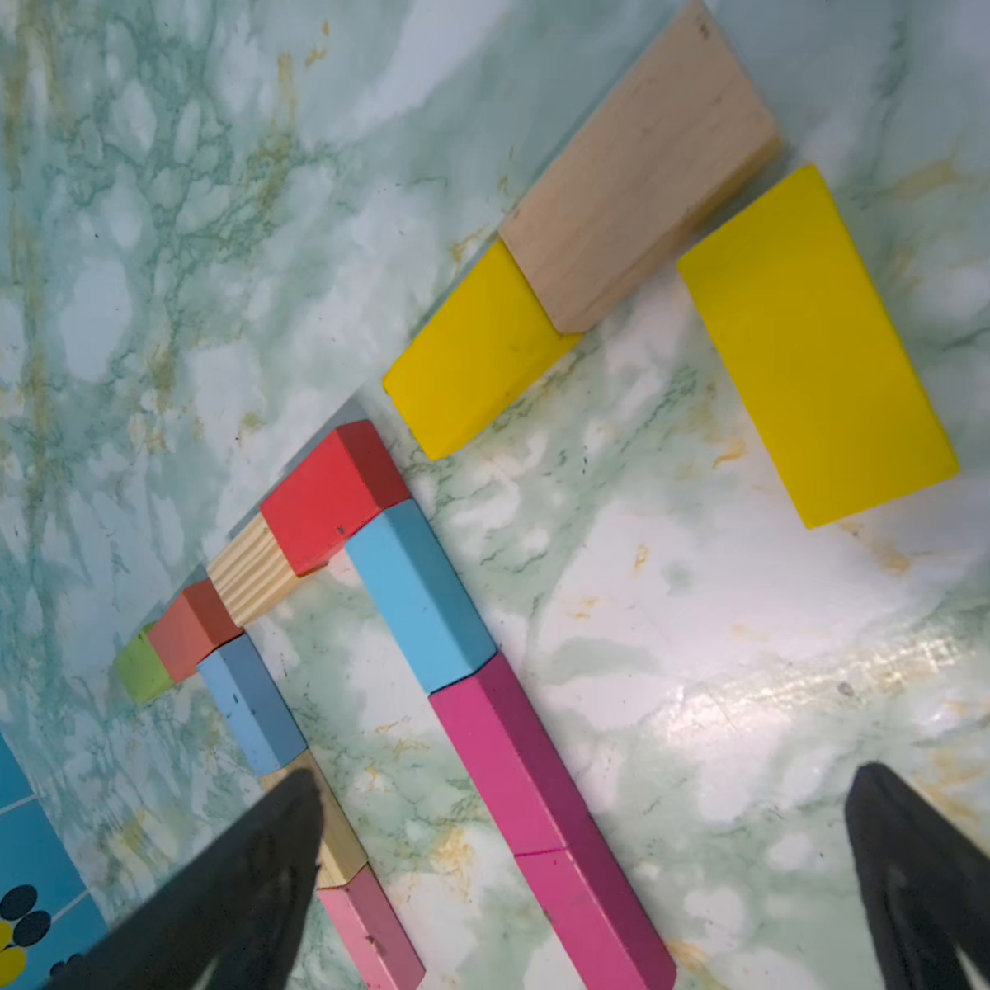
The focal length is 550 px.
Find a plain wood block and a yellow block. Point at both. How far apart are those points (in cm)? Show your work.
Plain wood block: pixel (638, 171), depth ≈ 11.7 cm
Yellow block: pixel (486, 352), depth ≈ 14.5 cm
Difference across the image ≈ 4.7 cm
Depth difference = 14.5 - 11.7 = 2.8 cm
Straight-line distance = √(difference across the image² + depth difference²) = √(4.7² + 2.8²) = 5.5 cm
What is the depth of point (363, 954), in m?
0.266
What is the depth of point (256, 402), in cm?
21.9
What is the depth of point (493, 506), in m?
0.175
